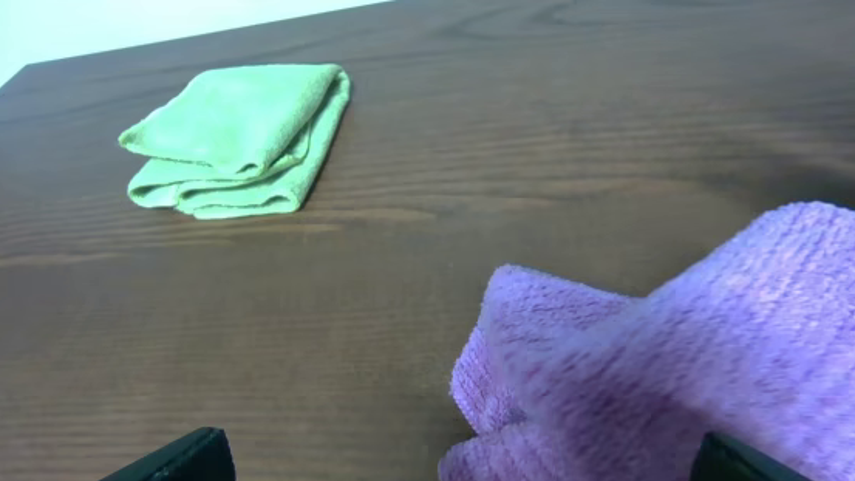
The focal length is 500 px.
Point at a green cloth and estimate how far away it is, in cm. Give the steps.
Position in the image: (234, 141)
Endpoints: (119, 141), (331, 141)
Size in the image = 331 - 119 = 212 px
Actual size ≈ 15.6 cm
Distance = focal length * actual size / size in the image = 500 * 15.6 / 212 = 36.8 cm
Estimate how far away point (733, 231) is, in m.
0.266
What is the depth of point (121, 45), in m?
0.586
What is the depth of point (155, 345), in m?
0.282
